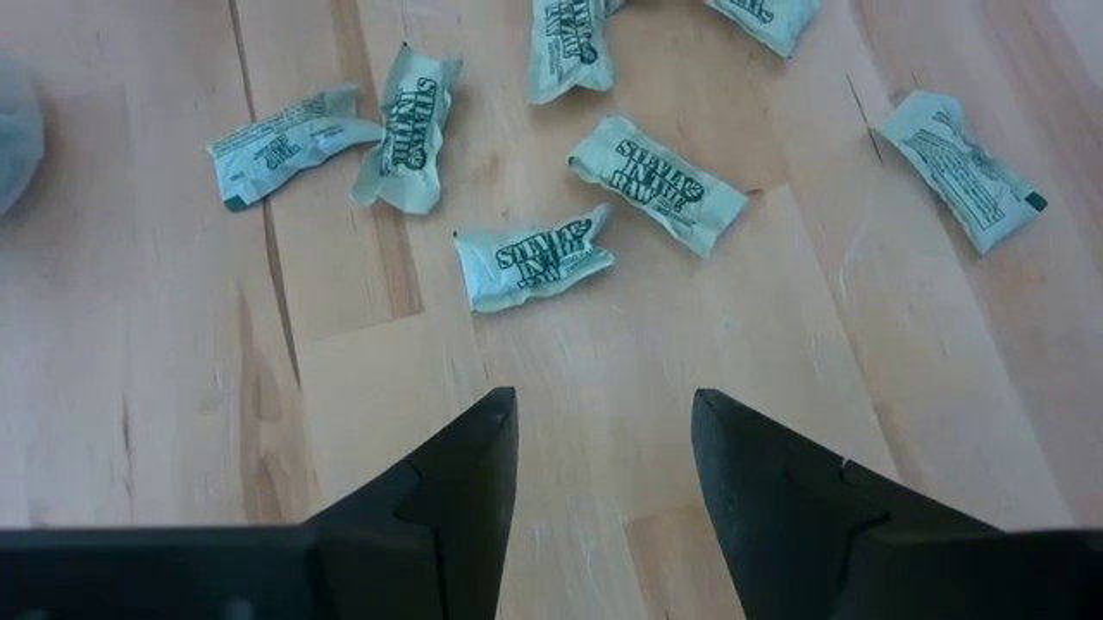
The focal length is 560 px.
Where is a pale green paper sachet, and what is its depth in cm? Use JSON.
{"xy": [617, 161], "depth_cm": 18.2}
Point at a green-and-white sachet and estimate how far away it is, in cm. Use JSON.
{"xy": [400, 178], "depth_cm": 18.5}
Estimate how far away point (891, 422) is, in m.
0.17
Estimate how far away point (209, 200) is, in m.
0.19
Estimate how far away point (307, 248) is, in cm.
18.6
